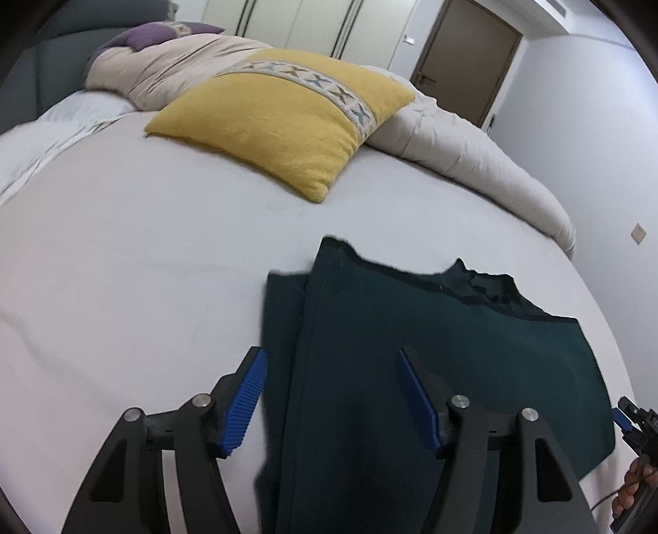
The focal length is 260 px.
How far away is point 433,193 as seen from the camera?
474 mm

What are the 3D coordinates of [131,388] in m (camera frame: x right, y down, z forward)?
(-0.121, 0.072, 0.109)

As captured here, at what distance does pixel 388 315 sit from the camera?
19.7cm

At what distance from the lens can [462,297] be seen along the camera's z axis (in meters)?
0.25

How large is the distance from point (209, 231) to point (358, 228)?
0.549ft

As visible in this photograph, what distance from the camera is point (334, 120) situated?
13.63 inches

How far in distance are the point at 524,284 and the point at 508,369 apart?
23.0 centimetres

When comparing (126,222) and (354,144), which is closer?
(126,222)

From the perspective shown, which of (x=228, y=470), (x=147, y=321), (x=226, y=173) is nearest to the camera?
(x=228, y=470)

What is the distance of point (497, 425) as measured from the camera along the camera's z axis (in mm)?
59

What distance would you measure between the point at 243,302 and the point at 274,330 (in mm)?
38

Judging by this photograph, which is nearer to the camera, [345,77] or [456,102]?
[345,77]

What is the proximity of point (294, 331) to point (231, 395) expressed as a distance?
0.09 m

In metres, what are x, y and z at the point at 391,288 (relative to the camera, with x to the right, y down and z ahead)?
(0.054, 0.019, 0.220)

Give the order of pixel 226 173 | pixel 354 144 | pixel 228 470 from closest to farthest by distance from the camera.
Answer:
pixel 228 470 < pixel 226 173 < pixel 354 144

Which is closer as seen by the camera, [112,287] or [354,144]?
[112,287]

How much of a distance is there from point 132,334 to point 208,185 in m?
0.21

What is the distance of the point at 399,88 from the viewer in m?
0.44

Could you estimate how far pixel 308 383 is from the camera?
13.9cm

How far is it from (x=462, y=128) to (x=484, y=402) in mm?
986

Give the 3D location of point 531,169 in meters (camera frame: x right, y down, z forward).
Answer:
(1.573, -0.795, 1.441)

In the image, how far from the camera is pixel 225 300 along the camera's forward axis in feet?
0.58

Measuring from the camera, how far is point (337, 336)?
0.556 ft
